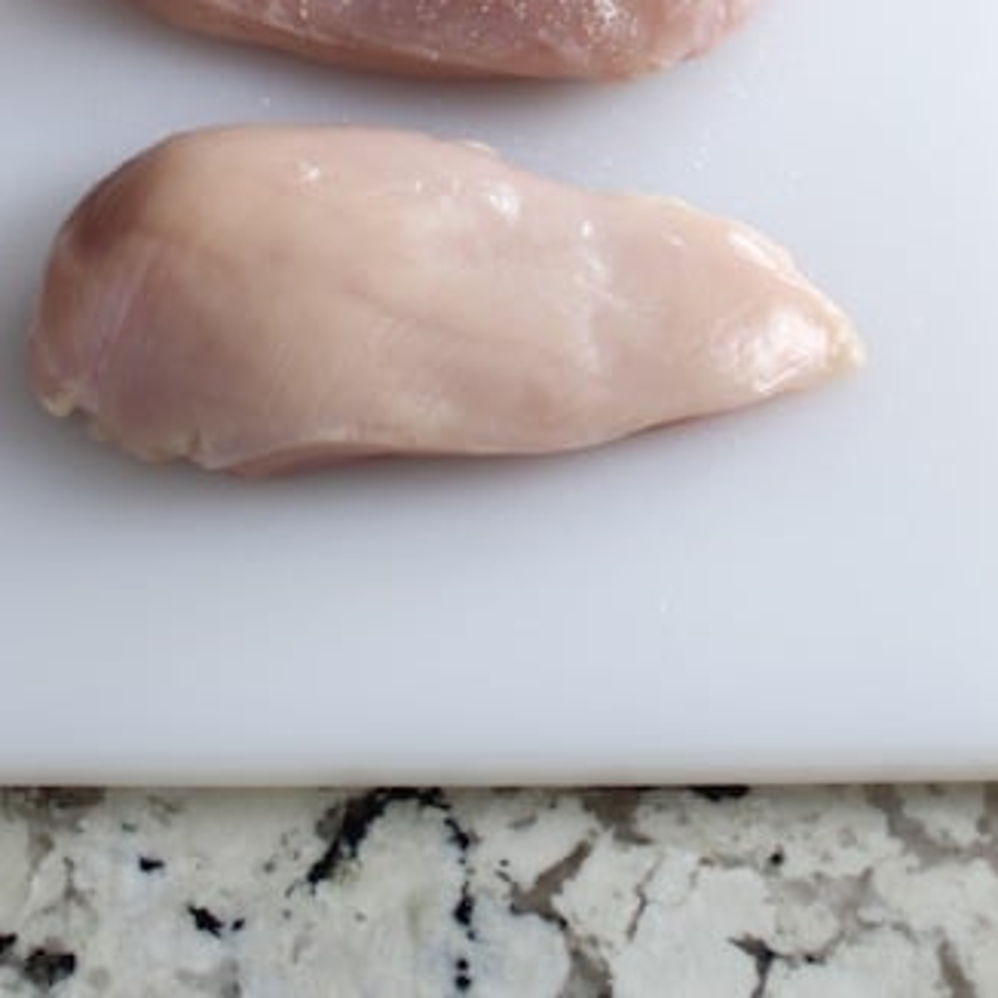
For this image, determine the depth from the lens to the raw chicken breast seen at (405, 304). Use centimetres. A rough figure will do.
76 centimetres
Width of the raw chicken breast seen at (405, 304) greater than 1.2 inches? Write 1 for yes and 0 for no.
1
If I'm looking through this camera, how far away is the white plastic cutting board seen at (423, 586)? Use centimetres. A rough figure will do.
76 centimetres
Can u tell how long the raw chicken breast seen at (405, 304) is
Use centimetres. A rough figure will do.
16 centimetres
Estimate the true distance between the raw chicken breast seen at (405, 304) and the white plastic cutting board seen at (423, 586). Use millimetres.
57 millimetres
